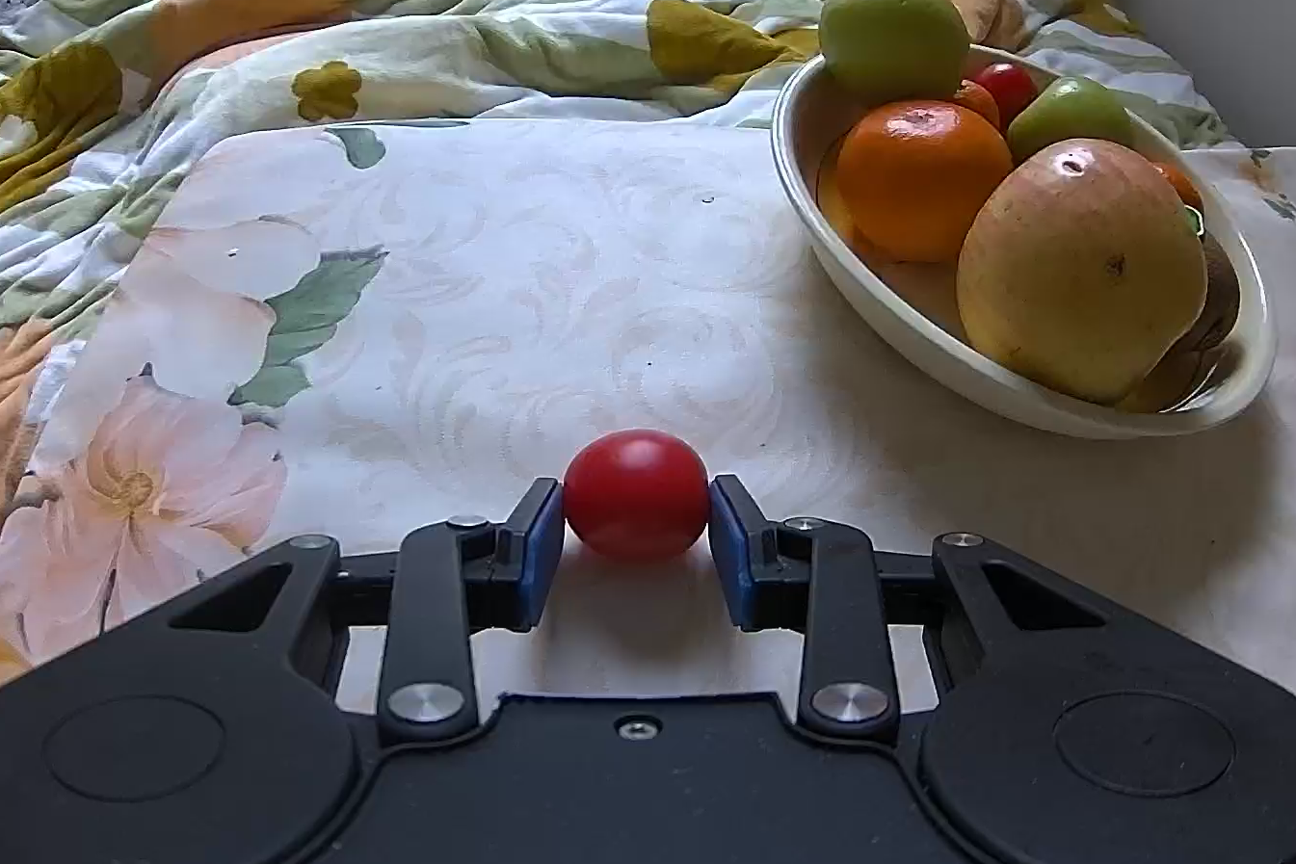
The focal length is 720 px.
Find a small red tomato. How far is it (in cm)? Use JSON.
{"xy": [634, 493], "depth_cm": 13.7}
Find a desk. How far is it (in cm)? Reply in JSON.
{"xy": [540, 258], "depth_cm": 21.9}
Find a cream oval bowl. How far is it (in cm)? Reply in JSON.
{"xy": [926, 344], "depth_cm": 16.3}
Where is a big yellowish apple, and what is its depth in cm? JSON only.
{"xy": [1080, 266], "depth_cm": 13.8}
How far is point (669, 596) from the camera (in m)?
0.15
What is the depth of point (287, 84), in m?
0.54
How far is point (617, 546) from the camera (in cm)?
14.0
